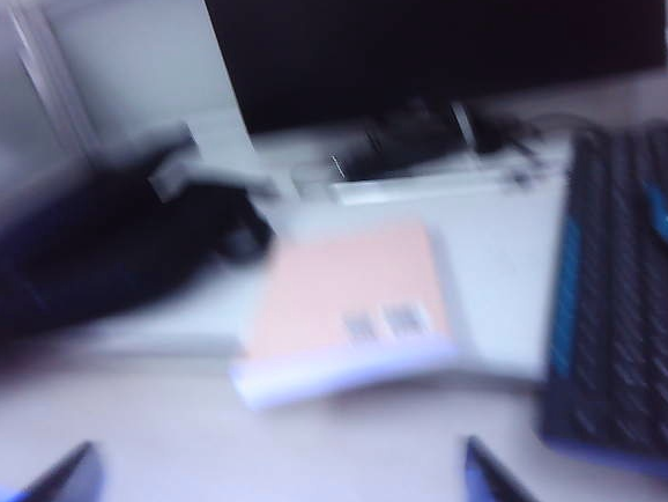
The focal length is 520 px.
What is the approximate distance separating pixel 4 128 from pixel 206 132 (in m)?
0.355

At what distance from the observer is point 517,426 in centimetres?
37.5

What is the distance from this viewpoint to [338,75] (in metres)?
0.691

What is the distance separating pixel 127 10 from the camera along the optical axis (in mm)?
899

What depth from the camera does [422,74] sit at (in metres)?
0.646

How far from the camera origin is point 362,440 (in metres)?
0.402

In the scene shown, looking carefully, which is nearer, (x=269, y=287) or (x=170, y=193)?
(x=269, y=287)

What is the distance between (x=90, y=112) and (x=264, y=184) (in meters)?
0.440

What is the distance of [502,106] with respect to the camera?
717 millimetres

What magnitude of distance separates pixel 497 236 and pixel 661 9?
0.280m

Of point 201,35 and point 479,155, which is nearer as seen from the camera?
point 479,155

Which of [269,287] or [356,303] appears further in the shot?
[269,287]

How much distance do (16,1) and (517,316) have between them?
998 mm

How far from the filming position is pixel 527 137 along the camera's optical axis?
71.1 centimetres

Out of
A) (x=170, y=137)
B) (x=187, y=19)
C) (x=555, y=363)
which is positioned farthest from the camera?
(x=187, y=19)

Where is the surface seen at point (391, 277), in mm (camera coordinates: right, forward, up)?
(50, 461, -23)

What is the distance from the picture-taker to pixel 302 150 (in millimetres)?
886

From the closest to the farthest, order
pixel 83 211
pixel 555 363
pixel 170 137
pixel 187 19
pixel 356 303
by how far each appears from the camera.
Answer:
pixel 555 363 < pixel 356 303 < pixel 83 211 < pixel 170 137 < pixel 187 19

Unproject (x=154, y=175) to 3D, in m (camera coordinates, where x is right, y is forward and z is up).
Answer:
(-0.218, 0.637, 0.092)

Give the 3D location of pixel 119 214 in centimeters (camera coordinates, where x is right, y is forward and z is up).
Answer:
(-25.3, 62.2, 4.3)

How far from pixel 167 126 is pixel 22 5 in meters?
0.314

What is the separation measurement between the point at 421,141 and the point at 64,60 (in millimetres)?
713

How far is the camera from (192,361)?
0.541 m
